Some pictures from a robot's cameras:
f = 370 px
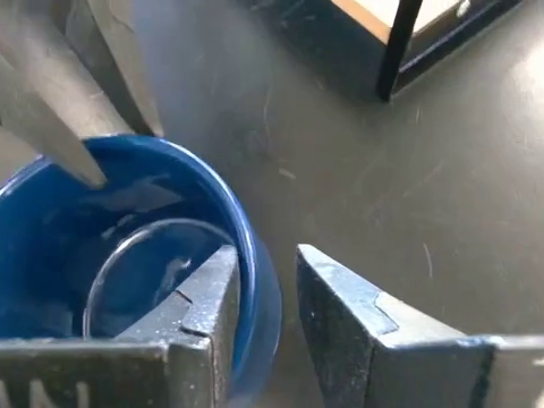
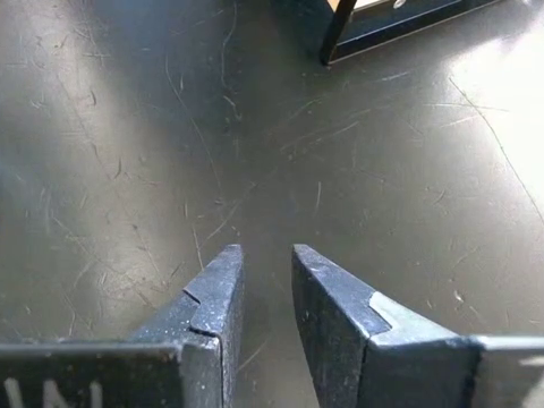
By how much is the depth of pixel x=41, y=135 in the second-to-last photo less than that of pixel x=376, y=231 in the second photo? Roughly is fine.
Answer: 115 millimeters
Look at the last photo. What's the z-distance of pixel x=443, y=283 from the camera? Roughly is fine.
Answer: 215 millimeters
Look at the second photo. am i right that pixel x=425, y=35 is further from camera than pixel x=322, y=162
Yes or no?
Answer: yes
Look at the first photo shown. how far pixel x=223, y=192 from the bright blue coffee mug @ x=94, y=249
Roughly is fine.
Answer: 78 millimeters
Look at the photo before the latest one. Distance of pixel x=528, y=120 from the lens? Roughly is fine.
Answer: 197 millimeters
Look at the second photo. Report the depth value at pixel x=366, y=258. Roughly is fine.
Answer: 213 millimeters
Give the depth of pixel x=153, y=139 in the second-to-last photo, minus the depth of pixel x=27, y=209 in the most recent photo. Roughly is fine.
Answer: -72 millimeters
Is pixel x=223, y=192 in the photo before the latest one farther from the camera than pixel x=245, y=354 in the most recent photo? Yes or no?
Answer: no
